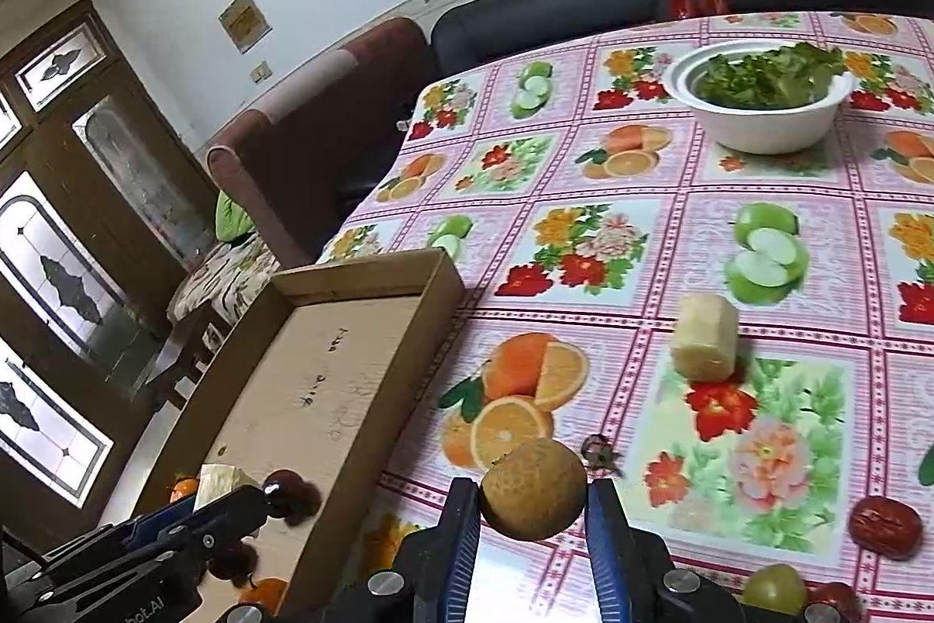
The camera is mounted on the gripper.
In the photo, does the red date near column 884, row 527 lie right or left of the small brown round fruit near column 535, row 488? right
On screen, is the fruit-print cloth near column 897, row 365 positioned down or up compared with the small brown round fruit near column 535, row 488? up
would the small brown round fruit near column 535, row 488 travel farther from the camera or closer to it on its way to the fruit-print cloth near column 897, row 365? farther
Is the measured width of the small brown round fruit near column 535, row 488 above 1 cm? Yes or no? yes
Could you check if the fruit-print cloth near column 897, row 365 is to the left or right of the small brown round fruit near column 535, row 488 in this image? right
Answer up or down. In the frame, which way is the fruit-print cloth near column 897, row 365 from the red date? up
